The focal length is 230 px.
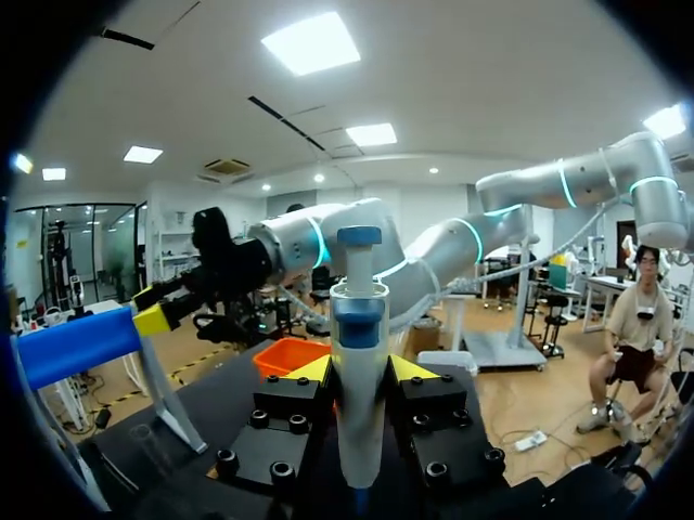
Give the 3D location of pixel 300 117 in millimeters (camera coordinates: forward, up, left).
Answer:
(2209, 1801, 667)

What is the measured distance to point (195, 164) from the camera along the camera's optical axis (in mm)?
2928

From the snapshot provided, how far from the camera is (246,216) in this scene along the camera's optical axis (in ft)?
17.987

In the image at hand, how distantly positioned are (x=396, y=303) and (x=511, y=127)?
312.3 cm

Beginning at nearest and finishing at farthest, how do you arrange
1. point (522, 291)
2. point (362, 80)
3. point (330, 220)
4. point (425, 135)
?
point (330, 220) → point (362, 80) → point (522, 291) → point (425, 135)

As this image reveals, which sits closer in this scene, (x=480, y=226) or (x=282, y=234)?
(x=282, y=234)

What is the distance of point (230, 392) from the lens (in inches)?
17.32

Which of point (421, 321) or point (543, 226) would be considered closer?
point (421, 321)

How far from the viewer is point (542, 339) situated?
2.075 meters

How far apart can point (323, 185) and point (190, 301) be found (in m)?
5.528

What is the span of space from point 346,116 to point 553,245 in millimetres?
5345

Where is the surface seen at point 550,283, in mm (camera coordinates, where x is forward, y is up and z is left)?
(1843, -136, -2079)

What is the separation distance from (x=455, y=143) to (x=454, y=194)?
200.3 cm

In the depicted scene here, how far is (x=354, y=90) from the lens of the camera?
5.699ft

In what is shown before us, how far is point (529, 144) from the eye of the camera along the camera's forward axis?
7.405ft

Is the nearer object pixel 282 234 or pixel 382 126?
pixel 282 234

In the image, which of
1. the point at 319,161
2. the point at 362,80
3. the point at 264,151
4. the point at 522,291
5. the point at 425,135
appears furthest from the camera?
the point at 319,161

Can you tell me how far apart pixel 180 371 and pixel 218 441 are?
1981 millimetres

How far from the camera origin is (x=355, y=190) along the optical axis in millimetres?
5382

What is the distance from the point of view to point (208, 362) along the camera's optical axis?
180.1 cm

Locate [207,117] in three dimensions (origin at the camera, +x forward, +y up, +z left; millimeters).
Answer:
(1739, 1727, 1688)

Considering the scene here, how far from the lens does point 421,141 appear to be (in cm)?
291.5

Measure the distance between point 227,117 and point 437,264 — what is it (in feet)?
9.266
